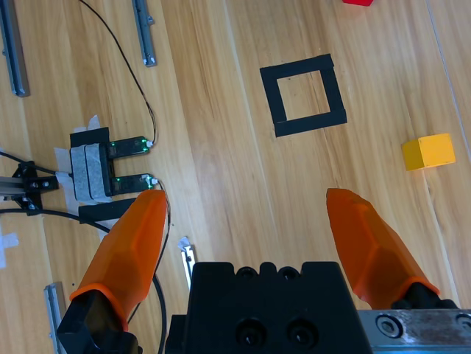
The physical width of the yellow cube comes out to 0.038 meters.
